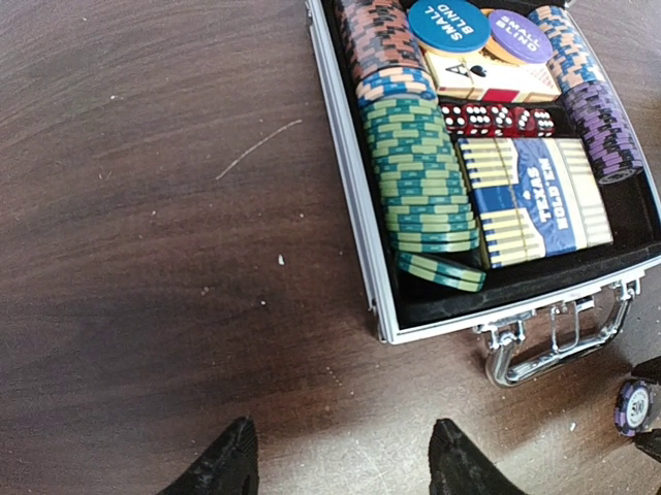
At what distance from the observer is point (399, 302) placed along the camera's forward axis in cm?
13.1

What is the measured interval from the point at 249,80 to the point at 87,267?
13.8cm

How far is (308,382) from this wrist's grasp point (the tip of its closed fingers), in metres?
0.06

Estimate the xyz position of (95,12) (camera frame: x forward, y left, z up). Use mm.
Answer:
(184, 196, 197)

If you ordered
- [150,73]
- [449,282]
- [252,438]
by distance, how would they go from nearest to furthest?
1. [252,438]
2. [449,282]
3. [150,73]

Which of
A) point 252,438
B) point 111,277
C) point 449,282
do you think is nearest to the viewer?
point 252,438

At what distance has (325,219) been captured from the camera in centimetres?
16.8

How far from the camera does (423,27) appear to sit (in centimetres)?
16.1

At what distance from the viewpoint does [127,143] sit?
166 millimetres

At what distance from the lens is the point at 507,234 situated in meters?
0.15

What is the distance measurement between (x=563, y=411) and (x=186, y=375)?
0.678 feet

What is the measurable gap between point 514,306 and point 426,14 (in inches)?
6.52

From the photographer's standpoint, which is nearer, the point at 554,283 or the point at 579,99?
the point at 554,283

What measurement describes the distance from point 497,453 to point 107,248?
9.18 inches

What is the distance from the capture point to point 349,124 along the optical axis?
0.474 ft

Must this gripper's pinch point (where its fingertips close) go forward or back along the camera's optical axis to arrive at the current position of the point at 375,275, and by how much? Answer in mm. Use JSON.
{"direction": "forward", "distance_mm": 40}

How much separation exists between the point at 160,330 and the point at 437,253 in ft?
0.43

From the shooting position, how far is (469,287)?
0.413ft

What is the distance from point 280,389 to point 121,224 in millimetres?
117

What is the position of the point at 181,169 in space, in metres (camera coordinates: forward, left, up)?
(0.166, 0.083, 0.046)

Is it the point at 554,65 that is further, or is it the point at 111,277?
the point at 554,65

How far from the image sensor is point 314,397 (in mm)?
152

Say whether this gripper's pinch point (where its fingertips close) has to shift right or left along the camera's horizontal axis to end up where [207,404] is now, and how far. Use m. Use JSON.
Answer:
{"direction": "left", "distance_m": 0.063}

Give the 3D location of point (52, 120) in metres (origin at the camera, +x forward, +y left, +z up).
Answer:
(0.164, 0.190, 0.091)

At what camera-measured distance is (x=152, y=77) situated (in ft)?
0.57

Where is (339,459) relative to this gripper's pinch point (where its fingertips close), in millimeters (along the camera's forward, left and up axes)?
(54, 1, -43)
